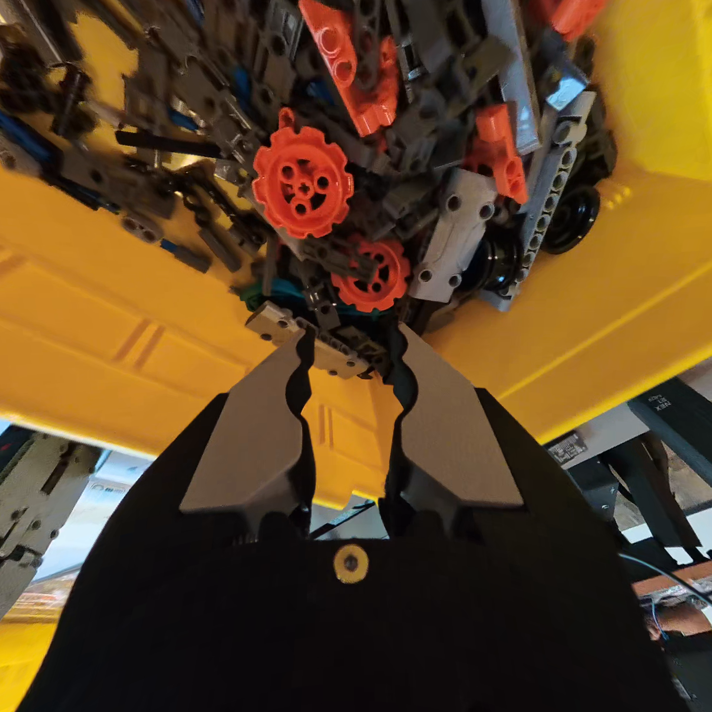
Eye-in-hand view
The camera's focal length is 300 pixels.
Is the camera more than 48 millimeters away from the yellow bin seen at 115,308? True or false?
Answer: true
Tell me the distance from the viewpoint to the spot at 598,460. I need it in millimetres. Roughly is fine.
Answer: 1169 millimeters
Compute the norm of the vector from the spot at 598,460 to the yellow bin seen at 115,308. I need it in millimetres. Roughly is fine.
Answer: 1542 millimeters
